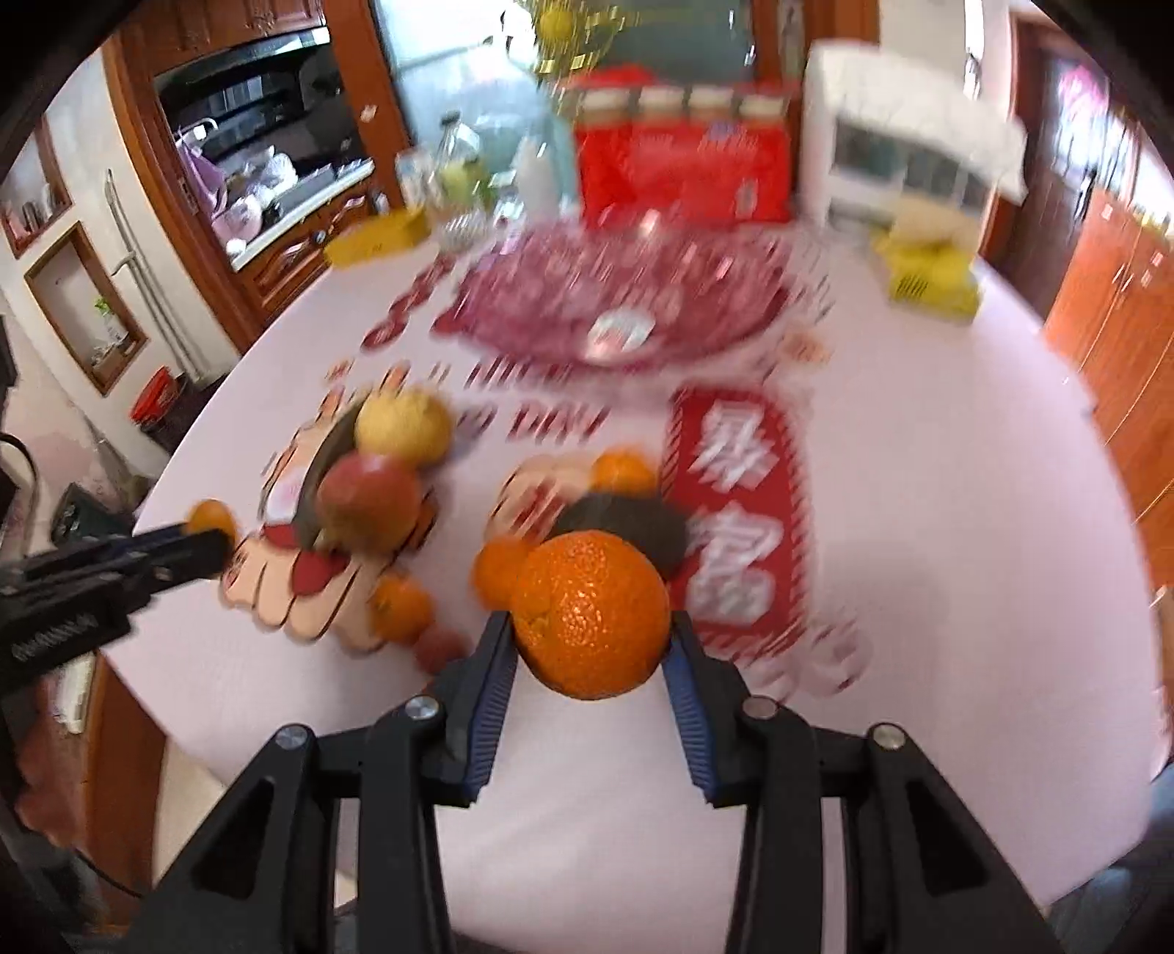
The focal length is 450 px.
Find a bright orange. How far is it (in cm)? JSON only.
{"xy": [591, 613], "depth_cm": 10.0}
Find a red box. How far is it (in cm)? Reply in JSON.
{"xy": [683, 177], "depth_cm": 44.4}
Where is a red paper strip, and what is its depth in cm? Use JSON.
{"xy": [734, 514], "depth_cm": 27.0}
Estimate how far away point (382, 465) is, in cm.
25.8
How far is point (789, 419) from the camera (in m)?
0.306
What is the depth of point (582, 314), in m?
0.404
